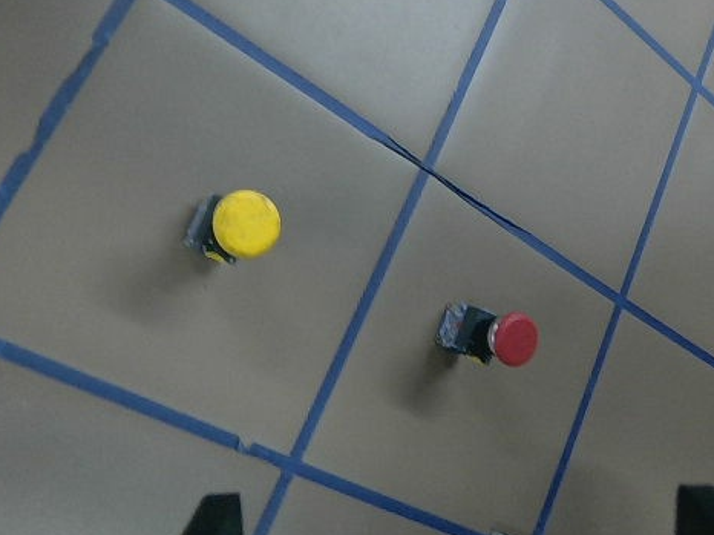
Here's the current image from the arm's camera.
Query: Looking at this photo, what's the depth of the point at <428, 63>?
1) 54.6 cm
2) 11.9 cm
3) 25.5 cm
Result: 1) 54.6 cm
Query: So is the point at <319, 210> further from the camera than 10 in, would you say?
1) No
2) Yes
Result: 2) Yes
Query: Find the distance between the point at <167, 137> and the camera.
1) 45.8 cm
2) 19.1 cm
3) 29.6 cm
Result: 1) 45.8 cm
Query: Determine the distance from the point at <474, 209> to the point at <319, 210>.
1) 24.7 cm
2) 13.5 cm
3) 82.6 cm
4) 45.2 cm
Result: 2) 13.5 cm
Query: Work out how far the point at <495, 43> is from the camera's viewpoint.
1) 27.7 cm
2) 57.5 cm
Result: 2) 57.5 cm
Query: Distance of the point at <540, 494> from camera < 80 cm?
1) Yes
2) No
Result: 1) Yes
